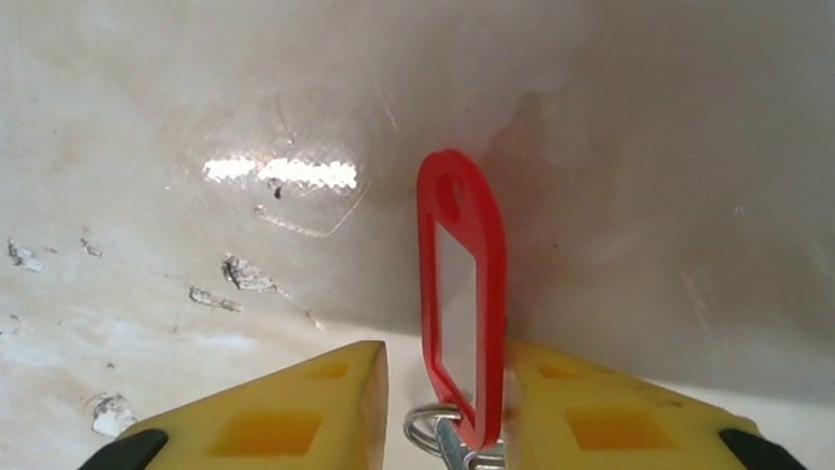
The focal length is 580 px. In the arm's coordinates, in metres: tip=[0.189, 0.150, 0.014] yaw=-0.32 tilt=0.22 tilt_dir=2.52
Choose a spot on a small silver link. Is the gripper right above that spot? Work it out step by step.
Small silver link: pixel (444, 438)
Spot straight below the gripper: (448, 353)
Gap right in the picture ~ -0.001 m
Gap up in the picture ~ -0.022 m
Picture right, in the arm's axes = (cos(yaw), sin(yaw)) = (cos(-0.32), sin(-0.32)) = (0.949, -0.315)
Picture up, in the arm's axes = (-sin(yaw), cos(yaw)) = (0.315, 0.949)
Move = gap right * picture right + gap up * picture up = -0.001 * (0.949, -0.315) + (-0.022) * (0.315, 0.949) = (-0.008, -0.021) m
Goal = tip + move = (0.189, 0.150) + (-0.008, -0.021) = (0.181, 0.129) m
Distance to move = sqrt((-0.008)**2 + (-0.021)**2) = 0.022 m
Lined up (within 0.02 m)? 0.022 >= 0.02, so no
